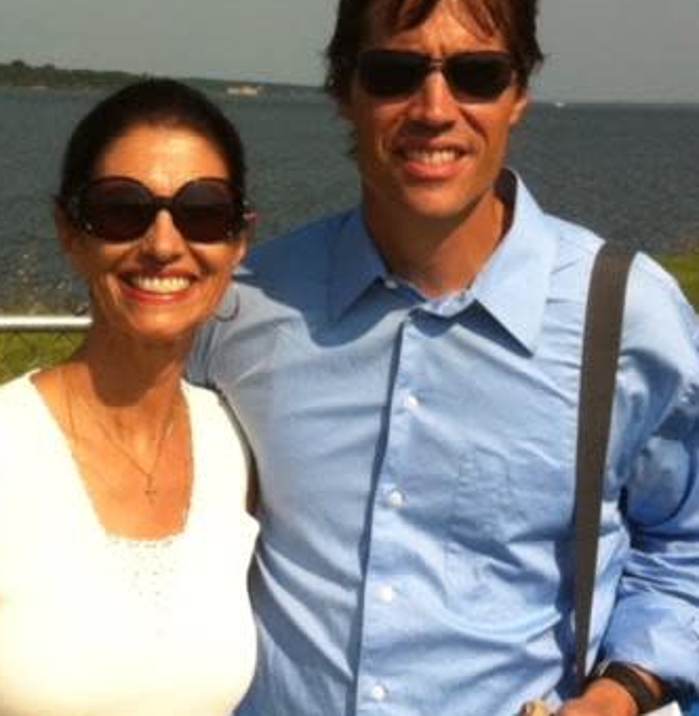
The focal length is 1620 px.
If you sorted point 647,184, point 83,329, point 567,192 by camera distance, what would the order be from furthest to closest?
point 647,184 → point 567,192 → point 83,329

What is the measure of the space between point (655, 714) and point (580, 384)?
50 cm

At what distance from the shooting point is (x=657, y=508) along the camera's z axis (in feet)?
8.79

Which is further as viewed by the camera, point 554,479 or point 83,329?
point 83,329

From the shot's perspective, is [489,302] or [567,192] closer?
[489,302]

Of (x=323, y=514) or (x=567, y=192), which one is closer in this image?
(x=323, y=514)

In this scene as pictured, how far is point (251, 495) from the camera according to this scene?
2.69m

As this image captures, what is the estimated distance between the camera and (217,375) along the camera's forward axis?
274cm

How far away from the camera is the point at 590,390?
2.52 meters

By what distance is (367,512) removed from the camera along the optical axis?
257 cm

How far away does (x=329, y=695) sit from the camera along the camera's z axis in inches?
102

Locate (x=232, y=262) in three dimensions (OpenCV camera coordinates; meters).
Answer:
(-0.18, -0.15, 2.53)

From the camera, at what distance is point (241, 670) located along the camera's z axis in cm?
245

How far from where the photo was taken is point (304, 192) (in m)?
38.0

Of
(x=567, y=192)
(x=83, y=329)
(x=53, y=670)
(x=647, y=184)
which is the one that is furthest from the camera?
(x=647, y=184)

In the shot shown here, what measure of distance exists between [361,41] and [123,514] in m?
0.83

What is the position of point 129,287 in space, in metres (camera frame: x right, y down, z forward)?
(-0.34, -0.11, 2.47)

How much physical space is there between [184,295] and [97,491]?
0.32 meters

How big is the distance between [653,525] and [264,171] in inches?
1844

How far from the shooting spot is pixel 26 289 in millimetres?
16012

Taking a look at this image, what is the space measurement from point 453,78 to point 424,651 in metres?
0.89

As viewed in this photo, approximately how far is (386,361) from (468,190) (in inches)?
11.9

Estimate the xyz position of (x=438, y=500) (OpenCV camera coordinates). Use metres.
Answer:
(0.14, 0.22, 2.55)
